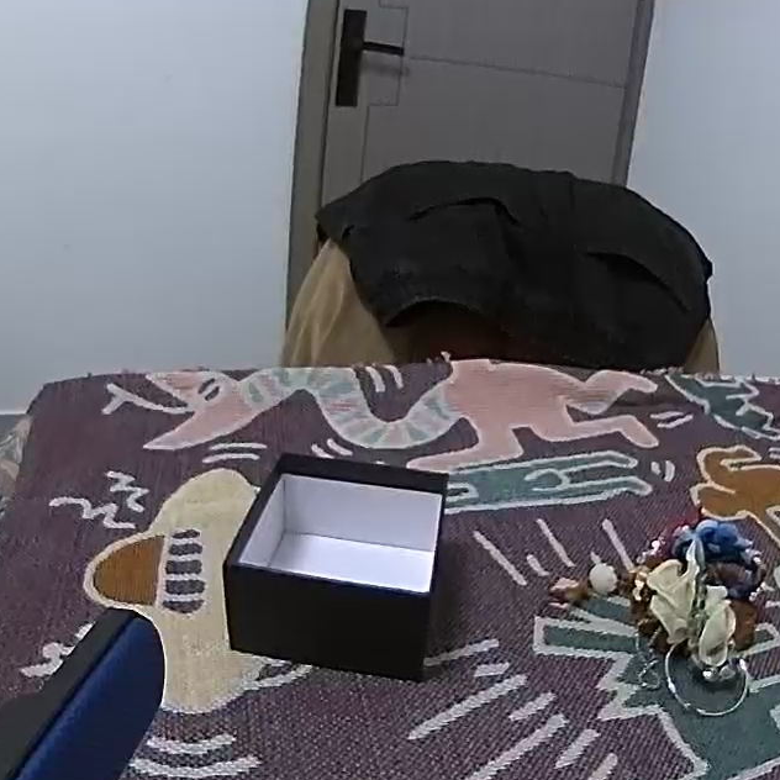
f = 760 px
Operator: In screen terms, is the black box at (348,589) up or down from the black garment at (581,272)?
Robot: down
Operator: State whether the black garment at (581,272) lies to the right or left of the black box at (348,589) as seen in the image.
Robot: right
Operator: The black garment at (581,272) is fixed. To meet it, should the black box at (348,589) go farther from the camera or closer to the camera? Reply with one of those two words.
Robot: farther
